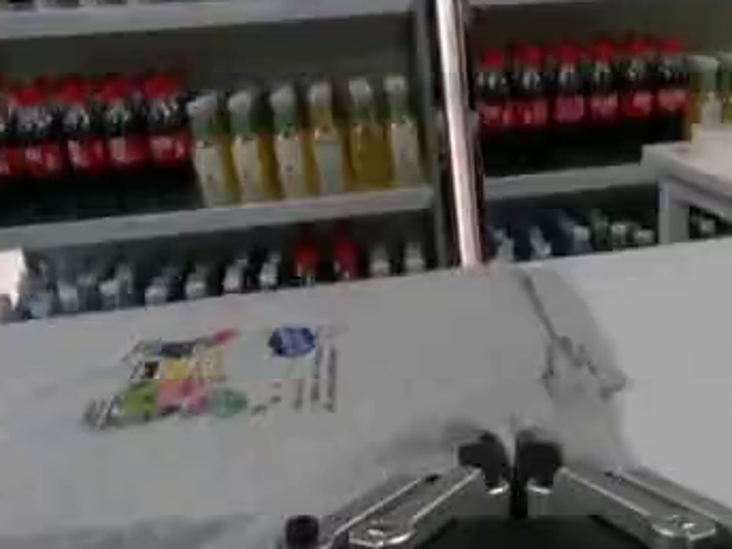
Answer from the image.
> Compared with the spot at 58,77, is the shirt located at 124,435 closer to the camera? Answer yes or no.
Yes
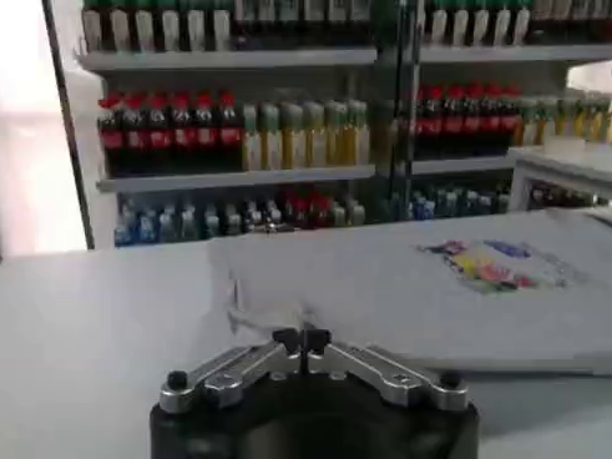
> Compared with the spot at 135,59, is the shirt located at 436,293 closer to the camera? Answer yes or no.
Yes
